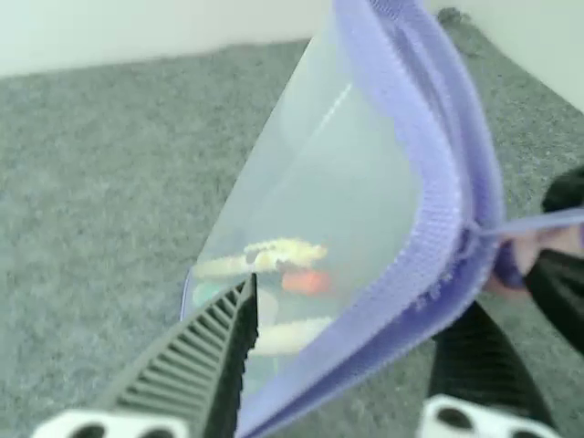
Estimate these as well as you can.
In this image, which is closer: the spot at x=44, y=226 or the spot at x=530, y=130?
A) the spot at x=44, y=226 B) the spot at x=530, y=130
A) the spot at x=44, y=226
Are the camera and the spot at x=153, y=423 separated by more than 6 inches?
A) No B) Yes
A) No
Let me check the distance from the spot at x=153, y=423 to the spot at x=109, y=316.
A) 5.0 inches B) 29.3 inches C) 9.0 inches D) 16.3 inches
C) 9.0 inches
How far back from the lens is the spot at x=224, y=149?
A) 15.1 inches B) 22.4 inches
A) 15.1 inches
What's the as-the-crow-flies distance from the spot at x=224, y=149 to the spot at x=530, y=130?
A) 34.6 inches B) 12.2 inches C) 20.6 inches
B) 12.2 inches
